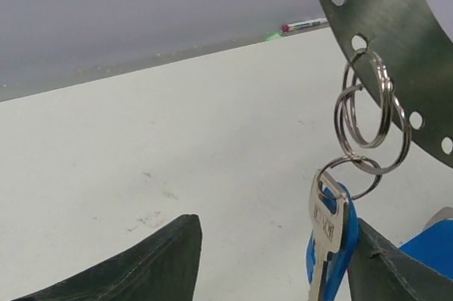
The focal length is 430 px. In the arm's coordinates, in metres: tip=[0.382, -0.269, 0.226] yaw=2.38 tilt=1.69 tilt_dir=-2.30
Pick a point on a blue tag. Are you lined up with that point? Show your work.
Blue tag: at (337, 267)
Where the gripper would land if it went straight down: (271, 224)
Error right in the image ~ 0.018 m
Error up in the image ~ -0.023 m
Image right, in the arm's axes = (cos(yaw), sin(yaw)) = (cos(2.38), sin(2.38)) = (-0.724, 0.690)
Image up, in the arm's axes = (-sin(yaw), cos(yaw)) = (-0.690, -0.724)
Move = error right * image right + error up * image up = 0.018 * (-0.724, 0.690) + (-0.023) * (-0.690, -0.724) = (0.003, 0.029) m
Target = tip + move = (0.382, -0.269) + (0.003, 0.029) = (0.385, -0.240) m
Length of the move = sqrt(0.003**2 + 0.029**2) = 0.029 m
Lined up (within 0.02 m)? 0.029 >= 0.02, so no
